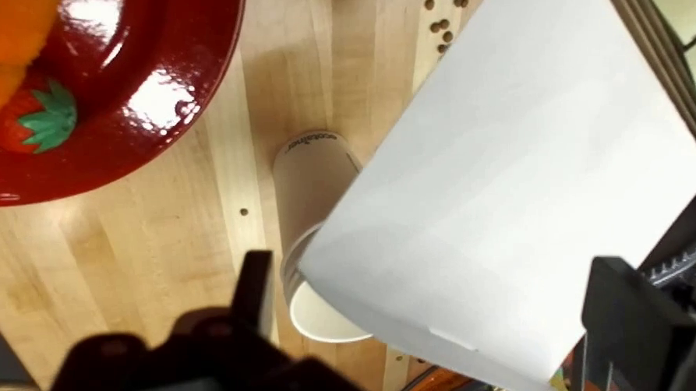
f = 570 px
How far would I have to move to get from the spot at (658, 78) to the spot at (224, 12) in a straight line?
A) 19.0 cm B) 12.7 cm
A) 19.0 cm
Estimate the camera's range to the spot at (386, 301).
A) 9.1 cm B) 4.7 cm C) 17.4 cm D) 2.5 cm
C) 17.4 cm
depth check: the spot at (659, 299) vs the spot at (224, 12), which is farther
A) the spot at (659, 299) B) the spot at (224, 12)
B) the spot at (224, 12)
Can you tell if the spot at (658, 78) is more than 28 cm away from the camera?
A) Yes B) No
B) No
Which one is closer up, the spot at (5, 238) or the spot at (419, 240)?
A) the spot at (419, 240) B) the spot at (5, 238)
A) the spot at (419, 240)
